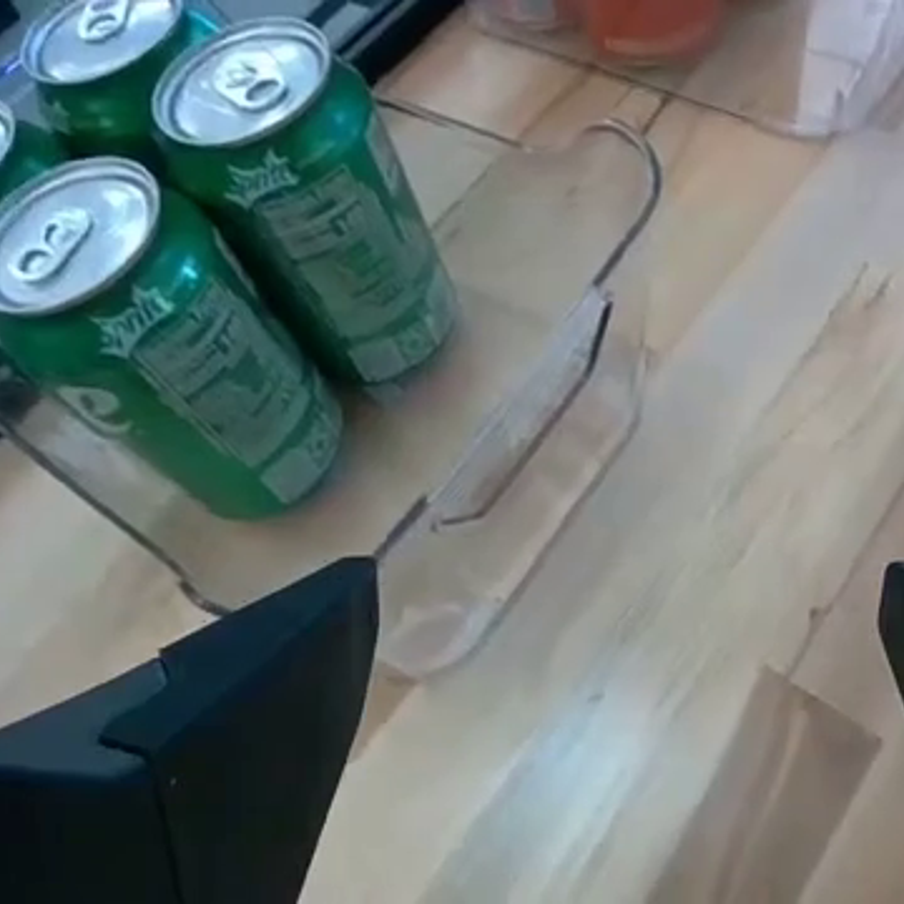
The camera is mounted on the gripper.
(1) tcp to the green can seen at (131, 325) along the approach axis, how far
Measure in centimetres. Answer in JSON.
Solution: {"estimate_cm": 11.6}
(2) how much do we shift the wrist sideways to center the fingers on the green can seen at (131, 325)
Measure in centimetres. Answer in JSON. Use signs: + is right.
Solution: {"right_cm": -12.2}
